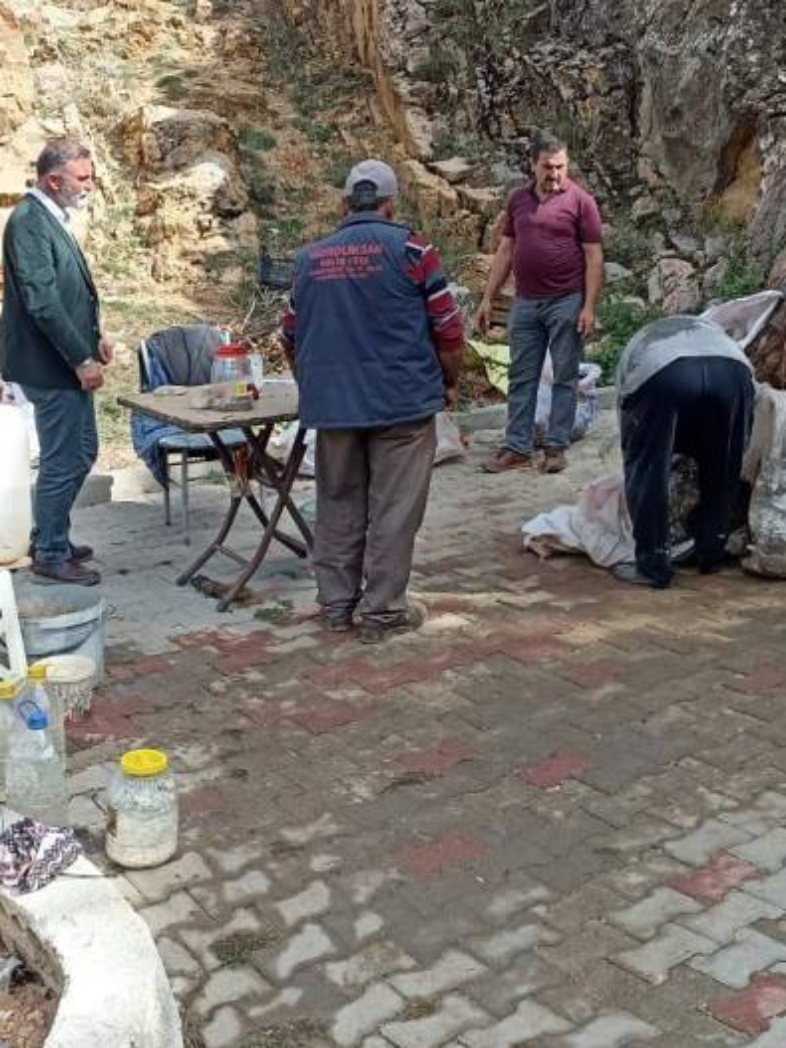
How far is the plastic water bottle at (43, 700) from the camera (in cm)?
377.7
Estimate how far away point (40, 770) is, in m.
3.660
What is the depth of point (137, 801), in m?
3.475
